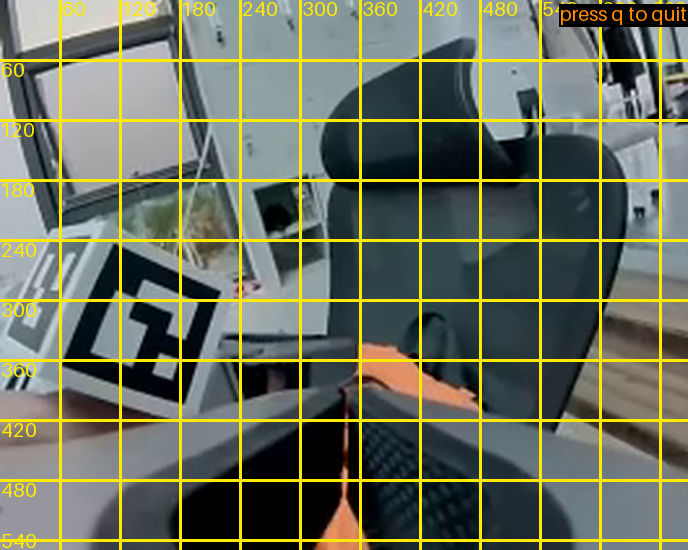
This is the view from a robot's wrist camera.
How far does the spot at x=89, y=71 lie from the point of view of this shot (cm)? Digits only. 171
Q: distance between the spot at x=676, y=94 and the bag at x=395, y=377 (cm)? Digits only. 524
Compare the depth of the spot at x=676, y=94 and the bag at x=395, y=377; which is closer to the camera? bag at x=395, y=377
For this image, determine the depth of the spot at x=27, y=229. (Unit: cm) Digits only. 174
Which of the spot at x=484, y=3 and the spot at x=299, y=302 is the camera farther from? spot at x=484, y=3
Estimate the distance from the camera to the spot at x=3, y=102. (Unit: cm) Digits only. 154
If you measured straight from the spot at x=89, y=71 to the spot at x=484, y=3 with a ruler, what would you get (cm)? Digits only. 248
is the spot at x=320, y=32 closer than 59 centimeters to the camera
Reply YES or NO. NO
